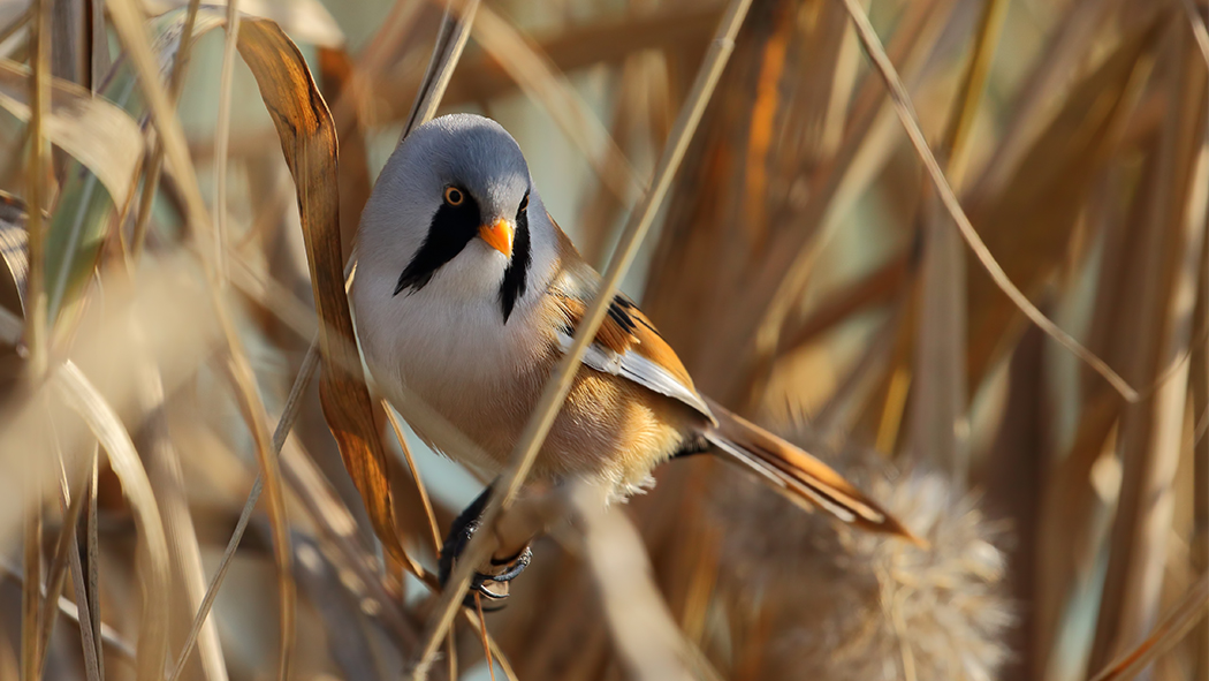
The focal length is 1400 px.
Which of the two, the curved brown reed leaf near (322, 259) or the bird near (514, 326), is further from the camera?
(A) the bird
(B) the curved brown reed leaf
(A) the bird
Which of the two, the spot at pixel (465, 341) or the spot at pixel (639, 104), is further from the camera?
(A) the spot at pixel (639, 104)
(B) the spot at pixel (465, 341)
(A) the spot at pixel (639, 104)
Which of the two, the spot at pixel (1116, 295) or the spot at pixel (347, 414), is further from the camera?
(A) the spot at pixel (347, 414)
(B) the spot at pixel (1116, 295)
(B) the spot at pixel (1116, 295)
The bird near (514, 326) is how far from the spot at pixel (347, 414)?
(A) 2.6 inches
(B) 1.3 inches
(B) 1.3 inches
